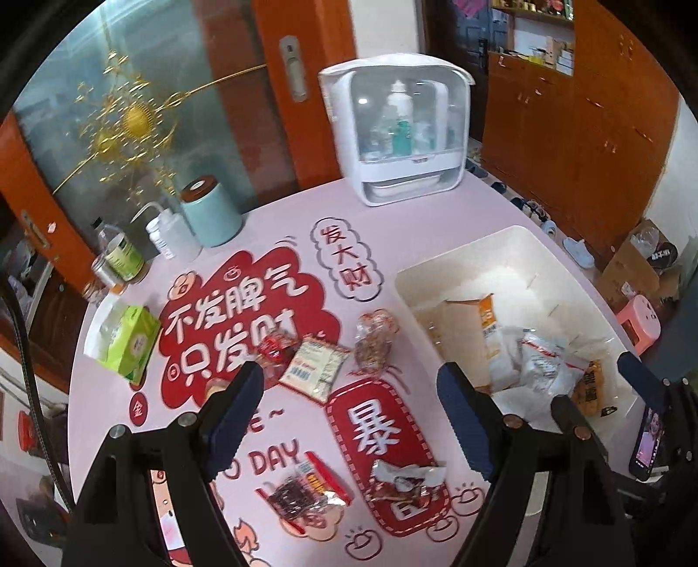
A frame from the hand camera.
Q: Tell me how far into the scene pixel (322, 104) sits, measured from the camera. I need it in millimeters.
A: 483 mm.
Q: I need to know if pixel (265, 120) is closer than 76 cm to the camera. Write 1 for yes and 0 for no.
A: 1
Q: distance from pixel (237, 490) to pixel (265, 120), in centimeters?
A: 68.6 cm.
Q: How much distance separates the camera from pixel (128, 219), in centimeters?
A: 49.6 cm.
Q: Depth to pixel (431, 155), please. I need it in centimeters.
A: 44.6 cm.
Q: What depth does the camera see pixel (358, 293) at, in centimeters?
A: 41.9 cm.
